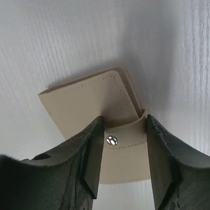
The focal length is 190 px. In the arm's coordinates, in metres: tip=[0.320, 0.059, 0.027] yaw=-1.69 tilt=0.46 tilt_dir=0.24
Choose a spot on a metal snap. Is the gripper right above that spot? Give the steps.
Metal snap: pixel (112, 140)
Going straight down, the gripper lands at: (125, 121)
Offset right in the picture ≈ -0.010 m
Offset up in the picture ≈ -0.017 m
Picture right, in the arm's axes = (cos(yaw), sin(yaw)) = (cos(-1.69), sin(-1.69)) = (-0.119, -0.993)
Picture up, in the arm's axes = (-sin(yaw), cos(yaw)) = (0.993, -0.119)
Move = offset right × picture right + offset up × picture up = -0.010 × (-0.119, -0.993) + (-0.017) × (0.993, -0.119) = (-0.016, 0.012) m
Target = tip + move = (0.320, 0.059) + (-0.016, 0.012) = (0.304, 0.071) m
Length of the move = √((-0.016)² + 0.012²) = 0.02000 m
Lined up (within 0.02 m)? 0.02000 ≥ 0.02, so no
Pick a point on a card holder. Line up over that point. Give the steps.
Card holder: pixel (92, 103)
Going straight down, the gripper lands at: (125, 121)
Offset right in the picture ≈ -0.027 m
Offset up in the picture ≈ 0.013 m
Picture right, in the arm's axes = (cos(yaw), sin(yaw)) = (cos(-1.69), sin(-1.69)) = (-0.119, -0.993)
Picture up, in the arm's axes = (-sin(yaw), cos(yaw)) = (0.993, -0.119)
Move = offset right × picture right + offset up × picture up = -0.027 × (-0.119, -0.993) + 0.013 × (0.993, -0.119) = (0.016, 0.025) m
Target = tip + move = (0.320, 0.059) + (0.016, 0.025) = (0.336, 0.084) m
Length of the move = √(0.016² + 0.025²) = 0.030 m
Lined up to begin with (within 0.02 m)? 0.030 ≥ 0.02, so no
